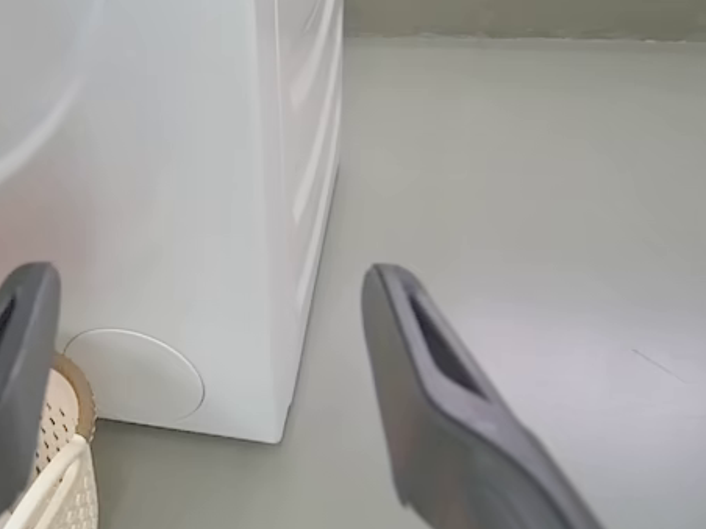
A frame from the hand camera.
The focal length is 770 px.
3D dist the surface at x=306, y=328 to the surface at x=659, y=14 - 734 millimeters.
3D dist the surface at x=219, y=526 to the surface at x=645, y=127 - 679 millimeters.
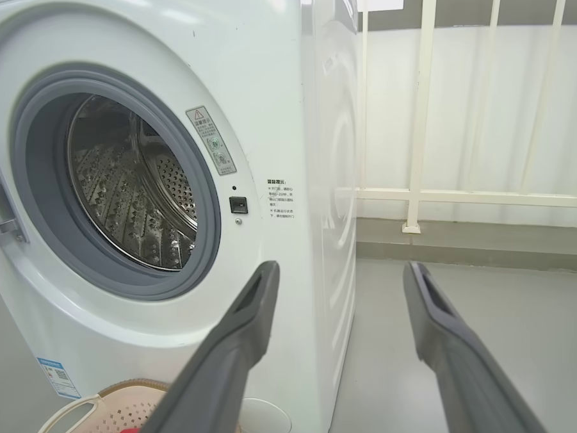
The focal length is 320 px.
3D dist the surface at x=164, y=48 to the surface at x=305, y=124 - 173 millimeters.
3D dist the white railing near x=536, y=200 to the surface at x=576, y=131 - 277 millimeters.
